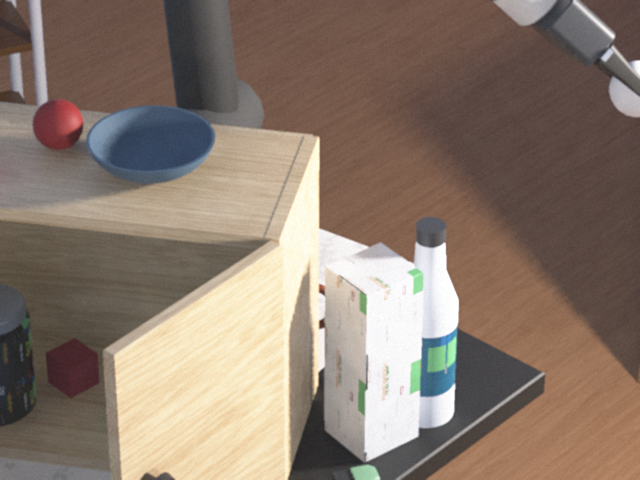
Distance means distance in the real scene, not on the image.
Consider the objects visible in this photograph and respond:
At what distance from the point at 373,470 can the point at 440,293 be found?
18.8cm

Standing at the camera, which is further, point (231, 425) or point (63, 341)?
point (63, 341)

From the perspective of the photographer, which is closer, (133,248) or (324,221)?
(133,248)

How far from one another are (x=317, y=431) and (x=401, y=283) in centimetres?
22.1

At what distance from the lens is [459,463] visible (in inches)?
139.57

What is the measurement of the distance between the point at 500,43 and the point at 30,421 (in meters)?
2.497

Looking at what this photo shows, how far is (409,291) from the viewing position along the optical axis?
2.218 meters

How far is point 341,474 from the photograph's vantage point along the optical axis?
225.8 cm

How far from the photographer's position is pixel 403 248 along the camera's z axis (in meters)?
4.040

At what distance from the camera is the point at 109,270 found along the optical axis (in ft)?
7.797

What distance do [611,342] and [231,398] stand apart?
1797 mm

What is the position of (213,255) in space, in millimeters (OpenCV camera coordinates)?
(-110, 16, 2339)

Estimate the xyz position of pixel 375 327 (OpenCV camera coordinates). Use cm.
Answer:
(5.4, 8.5, 221.1)

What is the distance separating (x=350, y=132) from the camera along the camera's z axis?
437.0cm

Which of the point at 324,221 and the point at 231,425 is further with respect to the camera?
the point at 324,221

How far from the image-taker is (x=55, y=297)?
2.410m

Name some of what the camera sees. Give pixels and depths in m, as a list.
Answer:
- bowl (150, 143): 2.216 m
- cube (72, 367): 2.344 m

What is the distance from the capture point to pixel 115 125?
2.210 meters
